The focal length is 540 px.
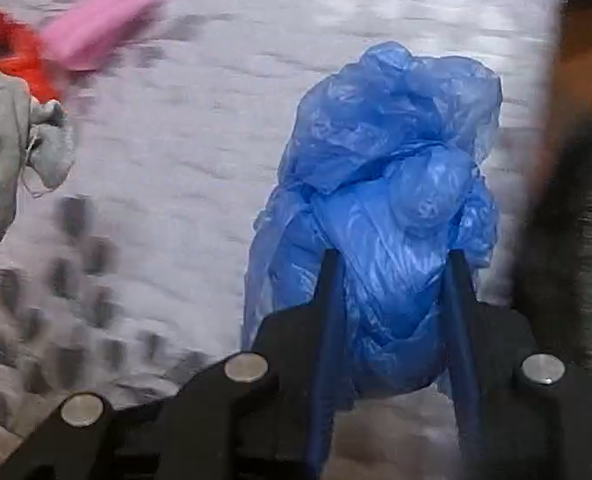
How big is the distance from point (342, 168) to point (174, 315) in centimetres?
15.4

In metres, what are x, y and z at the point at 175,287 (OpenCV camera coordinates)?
(-0.058, 0.024, 0.256)

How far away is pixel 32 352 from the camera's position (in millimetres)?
258

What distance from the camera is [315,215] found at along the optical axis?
12.4cm

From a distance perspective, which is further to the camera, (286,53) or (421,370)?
(286,53)

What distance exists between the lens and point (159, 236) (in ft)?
0.88

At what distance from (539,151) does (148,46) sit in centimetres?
24.3

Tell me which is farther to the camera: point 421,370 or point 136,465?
point 421,370

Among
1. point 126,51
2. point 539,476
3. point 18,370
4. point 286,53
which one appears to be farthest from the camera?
point 126,51

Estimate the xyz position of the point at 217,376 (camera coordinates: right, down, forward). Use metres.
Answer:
(-0.013, 0.022, 0.084)

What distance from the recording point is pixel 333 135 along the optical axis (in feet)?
0.41

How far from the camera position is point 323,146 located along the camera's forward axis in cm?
12.6

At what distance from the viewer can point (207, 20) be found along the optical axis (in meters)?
0.32

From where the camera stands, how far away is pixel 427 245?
4.55 inches

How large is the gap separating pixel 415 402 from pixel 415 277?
122mm

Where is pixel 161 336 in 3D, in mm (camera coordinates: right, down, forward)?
(-64, 47, 249)

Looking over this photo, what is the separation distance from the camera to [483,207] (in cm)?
12.0

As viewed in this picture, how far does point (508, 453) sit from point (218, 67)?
0.28 m

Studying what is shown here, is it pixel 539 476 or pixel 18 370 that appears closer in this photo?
pixel 539 476

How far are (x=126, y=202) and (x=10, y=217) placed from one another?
0.13 meters

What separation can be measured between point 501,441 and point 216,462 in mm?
39

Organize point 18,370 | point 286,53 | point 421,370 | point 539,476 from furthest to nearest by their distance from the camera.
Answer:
point 286,53 → point 18,370 → point 421,370 → point 539,476

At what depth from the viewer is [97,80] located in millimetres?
316
